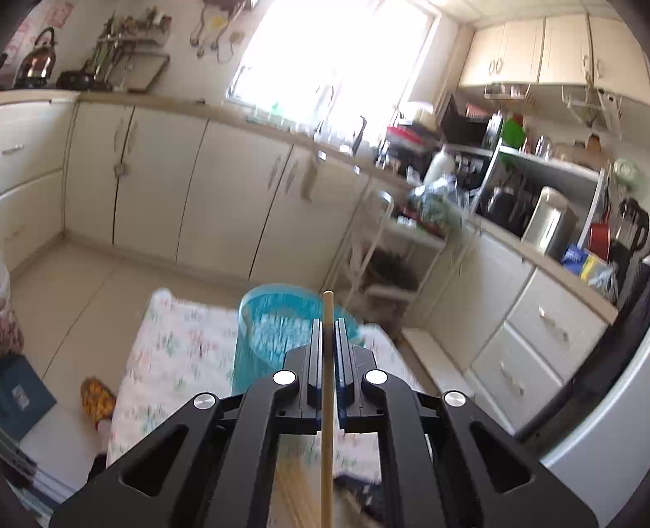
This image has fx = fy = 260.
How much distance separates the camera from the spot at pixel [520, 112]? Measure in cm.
100 centimeters
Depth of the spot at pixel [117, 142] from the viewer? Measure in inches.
29 inches
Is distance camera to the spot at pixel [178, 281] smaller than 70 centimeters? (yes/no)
no
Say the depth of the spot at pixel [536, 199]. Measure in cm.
105 centimeters
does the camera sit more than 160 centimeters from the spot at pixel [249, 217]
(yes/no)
no
